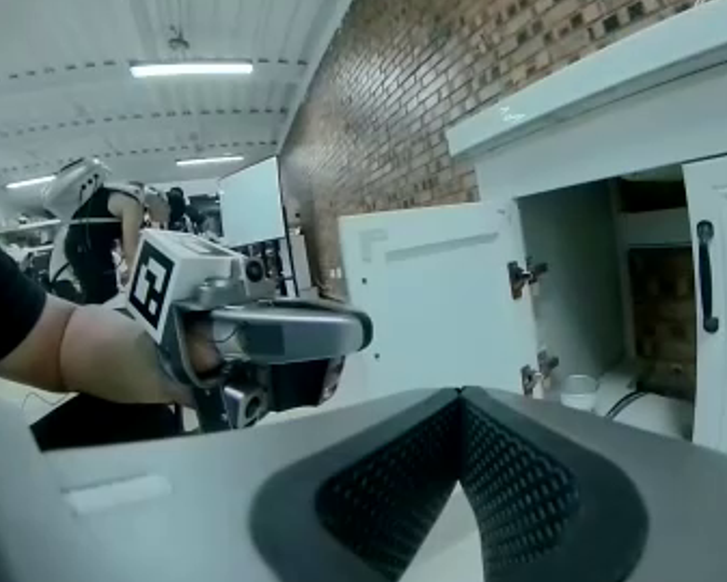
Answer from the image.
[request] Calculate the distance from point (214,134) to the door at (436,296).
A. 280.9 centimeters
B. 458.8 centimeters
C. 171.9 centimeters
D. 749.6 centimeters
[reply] B.
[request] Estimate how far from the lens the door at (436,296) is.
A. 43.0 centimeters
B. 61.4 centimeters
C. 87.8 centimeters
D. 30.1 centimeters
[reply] A.
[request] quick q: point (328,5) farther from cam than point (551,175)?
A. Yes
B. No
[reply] A.
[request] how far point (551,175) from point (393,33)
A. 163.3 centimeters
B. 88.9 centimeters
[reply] A.
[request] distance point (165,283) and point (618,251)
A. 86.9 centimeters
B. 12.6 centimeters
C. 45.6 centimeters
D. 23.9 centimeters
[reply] A.
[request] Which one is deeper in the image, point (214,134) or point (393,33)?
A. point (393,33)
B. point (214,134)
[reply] B.
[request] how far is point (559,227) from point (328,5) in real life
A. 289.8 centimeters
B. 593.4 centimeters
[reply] A.
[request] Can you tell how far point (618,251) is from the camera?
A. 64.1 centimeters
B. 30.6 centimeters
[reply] A.
